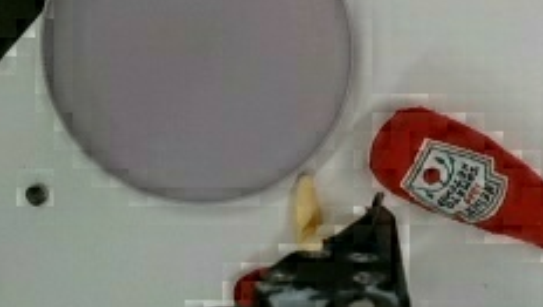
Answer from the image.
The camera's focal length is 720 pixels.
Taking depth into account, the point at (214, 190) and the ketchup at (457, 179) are 19.0 centimeters apart.
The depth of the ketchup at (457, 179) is 53.5 centimeters.
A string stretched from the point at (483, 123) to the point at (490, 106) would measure 1.6 centimeters.
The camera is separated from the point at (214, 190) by 57.9 centimeters.
